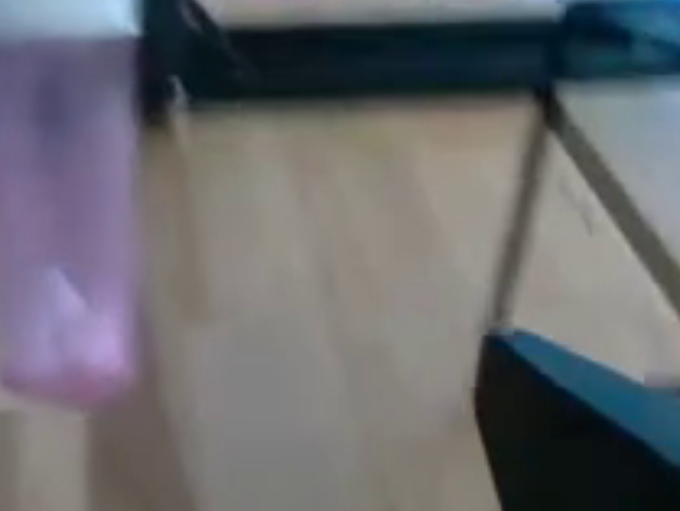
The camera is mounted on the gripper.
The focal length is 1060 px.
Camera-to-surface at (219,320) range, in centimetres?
roughly 47.2 cm
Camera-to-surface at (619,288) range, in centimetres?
roughly 51.9 cm
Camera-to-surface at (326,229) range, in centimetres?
roughly 53.2 cm
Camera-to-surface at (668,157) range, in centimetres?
roughly 33.3 cm
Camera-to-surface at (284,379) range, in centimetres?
roughly 44.9 cm
